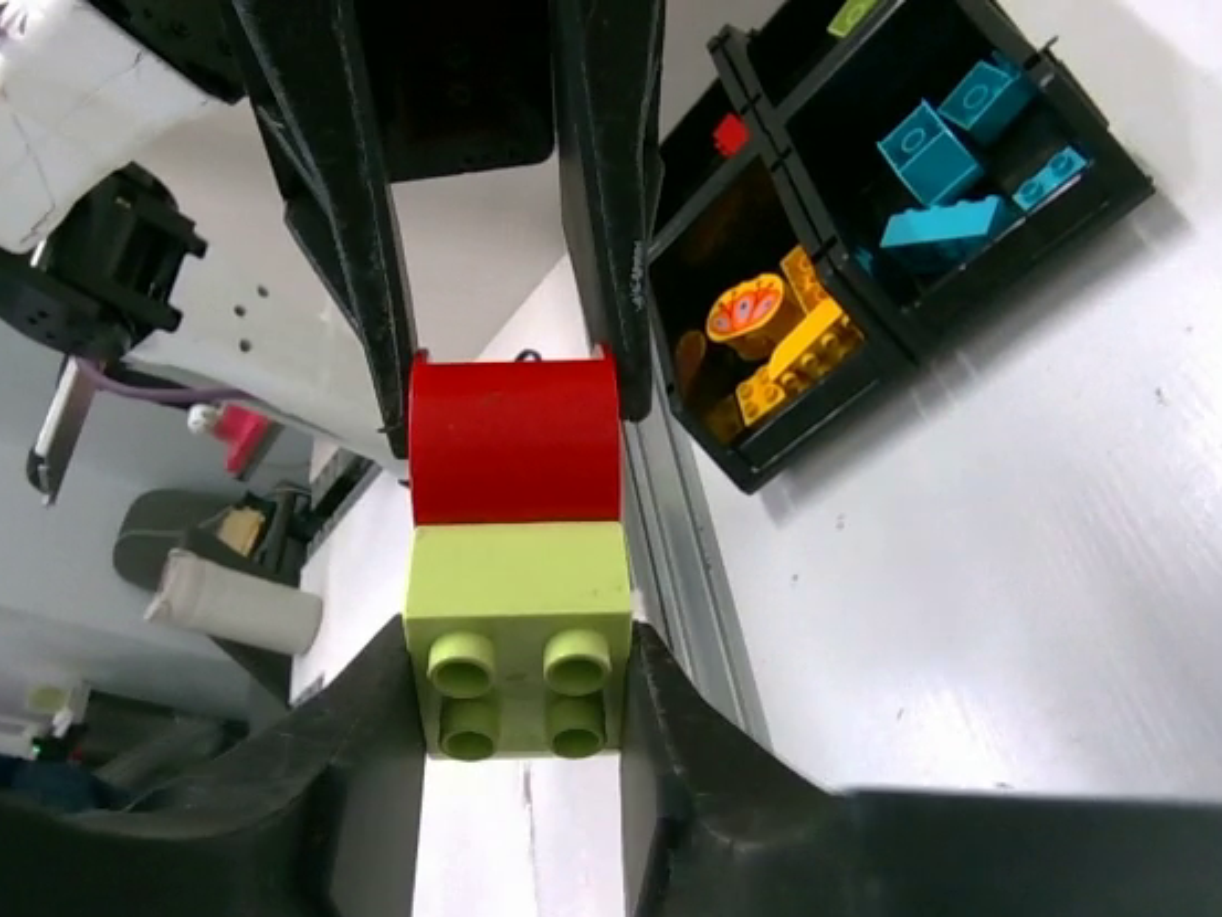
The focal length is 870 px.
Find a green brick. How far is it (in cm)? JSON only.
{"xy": [513, 606], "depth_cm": 11.9}
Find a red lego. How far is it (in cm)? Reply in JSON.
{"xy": [513, 440], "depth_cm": 12.8}
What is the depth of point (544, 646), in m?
0.123
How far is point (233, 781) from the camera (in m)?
0.078
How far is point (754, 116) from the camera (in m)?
0.532
